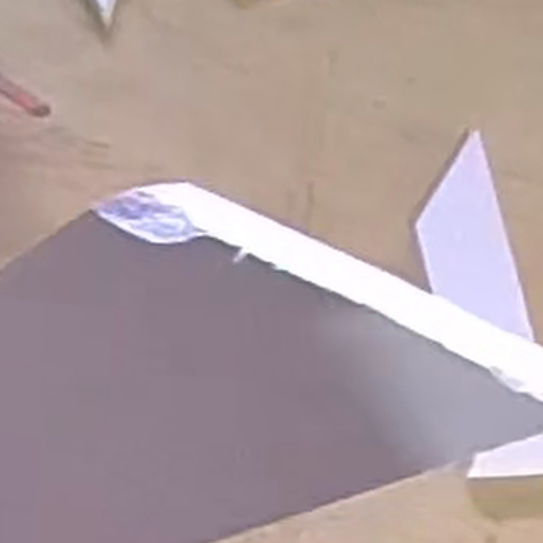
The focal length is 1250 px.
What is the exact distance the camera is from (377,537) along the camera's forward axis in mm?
723

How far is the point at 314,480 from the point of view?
21.8 centimetres

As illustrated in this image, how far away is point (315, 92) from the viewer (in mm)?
926

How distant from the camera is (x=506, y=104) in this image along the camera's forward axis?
0.96m

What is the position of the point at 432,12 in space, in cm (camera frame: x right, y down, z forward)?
(12.5, -20.1, 99.5)

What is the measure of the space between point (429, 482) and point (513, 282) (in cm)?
15.7

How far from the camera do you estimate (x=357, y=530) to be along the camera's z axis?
71.9 centimetres

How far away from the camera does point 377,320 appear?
0.21 m

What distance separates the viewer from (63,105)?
889mm

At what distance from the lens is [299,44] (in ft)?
3.11

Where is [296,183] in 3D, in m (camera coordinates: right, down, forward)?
(0.017, -0.060, 0.871)

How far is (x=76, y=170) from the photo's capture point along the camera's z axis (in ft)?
2.76

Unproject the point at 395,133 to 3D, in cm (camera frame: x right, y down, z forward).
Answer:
(9.0, -10.0, 92.4)
